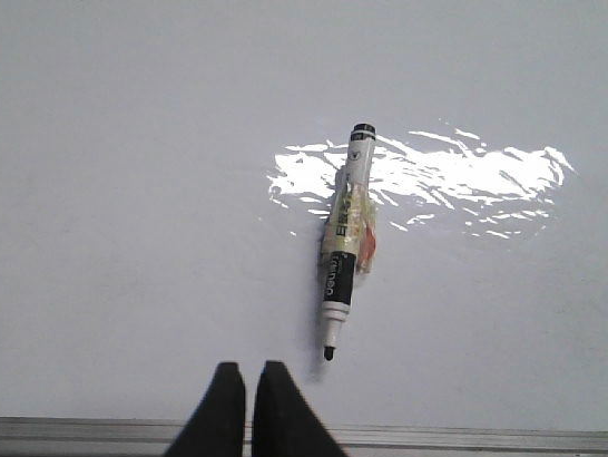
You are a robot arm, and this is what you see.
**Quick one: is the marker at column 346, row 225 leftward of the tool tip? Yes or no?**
no

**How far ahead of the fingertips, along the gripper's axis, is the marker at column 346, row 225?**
The marker at column 346, row 225: 188 mm.

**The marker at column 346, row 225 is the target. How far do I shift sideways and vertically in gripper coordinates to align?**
Go 55 mm right and 24 mm down.

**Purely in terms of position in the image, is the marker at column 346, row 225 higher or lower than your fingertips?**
In the image, the marker at column 346, row 225 appears higher than the fingertips.

